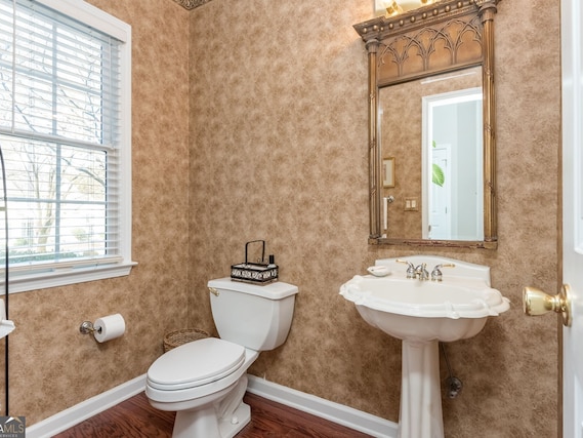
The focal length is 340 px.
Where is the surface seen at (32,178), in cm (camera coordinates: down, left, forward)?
(-20, 130, 170)

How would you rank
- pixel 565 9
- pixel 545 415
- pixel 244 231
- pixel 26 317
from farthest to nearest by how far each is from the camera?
pixel 244 231 > pixel 26 317 > pixel 545 415 > pixel 565 9

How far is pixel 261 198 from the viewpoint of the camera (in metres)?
2.17

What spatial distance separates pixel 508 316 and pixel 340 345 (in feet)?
2.74

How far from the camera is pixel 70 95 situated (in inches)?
73.6

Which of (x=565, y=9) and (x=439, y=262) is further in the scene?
(x=439, y=262)

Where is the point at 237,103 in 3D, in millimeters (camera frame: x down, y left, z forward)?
(-777, 364, 2280)

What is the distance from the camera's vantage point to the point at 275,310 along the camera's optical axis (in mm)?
1887

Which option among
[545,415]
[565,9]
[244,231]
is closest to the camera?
[565,9]

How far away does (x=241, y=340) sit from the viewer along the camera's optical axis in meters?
1.98

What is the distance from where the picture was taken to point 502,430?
1510 millimetres

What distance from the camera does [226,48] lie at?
2.33m

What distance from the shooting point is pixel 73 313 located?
1870 mm

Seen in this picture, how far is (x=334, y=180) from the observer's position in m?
1.91

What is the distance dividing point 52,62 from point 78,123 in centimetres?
32

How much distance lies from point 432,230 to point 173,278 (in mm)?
1757

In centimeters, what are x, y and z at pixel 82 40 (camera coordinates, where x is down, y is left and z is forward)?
(-101, 119, 192)

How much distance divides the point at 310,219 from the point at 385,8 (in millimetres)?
1154

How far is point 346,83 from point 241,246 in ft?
3.91

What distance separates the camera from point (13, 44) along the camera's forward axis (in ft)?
5.26

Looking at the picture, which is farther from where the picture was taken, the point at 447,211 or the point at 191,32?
the point at 191,32

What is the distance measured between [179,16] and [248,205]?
1490mm
